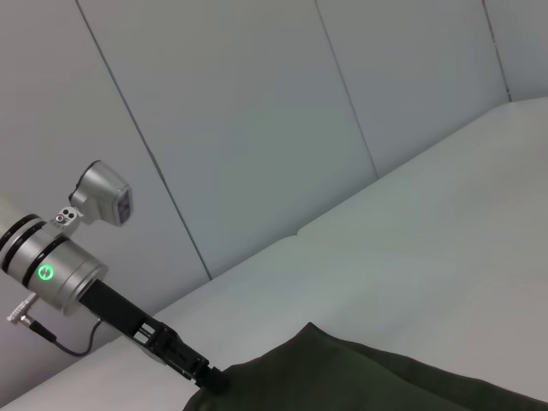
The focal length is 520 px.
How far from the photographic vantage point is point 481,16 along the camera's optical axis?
1.10 meters

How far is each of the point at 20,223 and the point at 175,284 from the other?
0.41m

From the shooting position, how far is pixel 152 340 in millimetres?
461

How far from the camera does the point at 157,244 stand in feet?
2.72

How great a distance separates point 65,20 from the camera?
2.454 feet

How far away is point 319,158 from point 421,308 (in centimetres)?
48.5

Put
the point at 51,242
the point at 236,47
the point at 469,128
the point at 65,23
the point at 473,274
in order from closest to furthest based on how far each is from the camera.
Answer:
the point at 51,242, the point at 473,274, the point at 65,23, the point at 236,47, the point at 469,128

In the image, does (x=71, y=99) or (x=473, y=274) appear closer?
(x=473, y=274)

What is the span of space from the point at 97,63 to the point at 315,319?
496 mm

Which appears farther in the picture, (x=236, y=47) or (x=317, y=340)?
(x=236, y=47)

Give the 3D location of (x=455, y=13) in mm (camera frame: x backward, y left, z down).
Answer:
(-1070, -359, -397)

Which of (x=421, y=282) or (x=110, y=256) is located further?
(x=110, y=256)

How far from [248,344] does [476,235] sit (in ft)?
0.97

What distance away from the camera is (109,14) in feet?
2.54

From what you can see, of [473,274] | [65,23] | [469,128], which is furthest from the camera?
[469,128]

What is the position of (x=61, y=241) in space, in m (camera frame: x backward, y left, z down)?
(-0.466, 0.194, 0.031)

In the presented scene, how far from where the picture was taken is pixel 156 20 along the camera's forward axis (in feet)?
2.64

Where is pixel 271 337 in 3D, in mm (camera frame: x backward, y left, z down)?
(-587, 8, 147)

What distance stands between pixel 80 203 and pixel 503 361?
15.47 inches

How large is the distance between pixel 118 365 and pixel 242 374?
0.848ft

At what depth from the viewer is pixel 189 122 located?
2.753 ft

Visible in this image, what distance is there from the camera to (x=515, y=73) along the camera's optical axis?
1.10m

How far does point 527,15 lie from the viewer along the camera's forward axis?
40.21 inches
